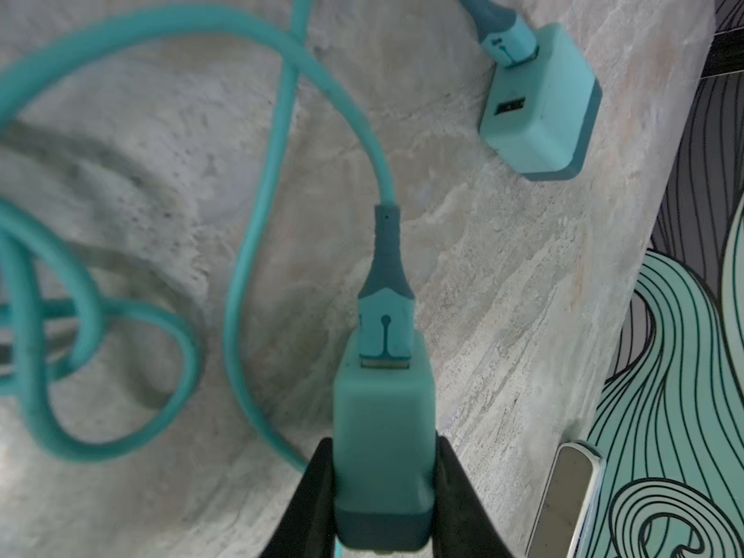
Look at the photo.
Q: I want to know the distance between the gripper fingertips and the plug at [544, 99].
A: 12.7 cm
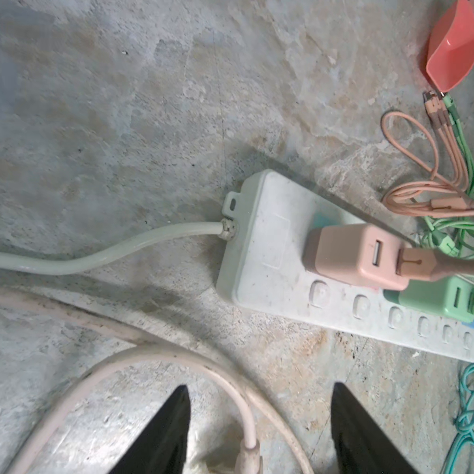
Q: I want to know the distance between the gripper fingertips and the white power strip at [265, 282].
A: 6.6 cm
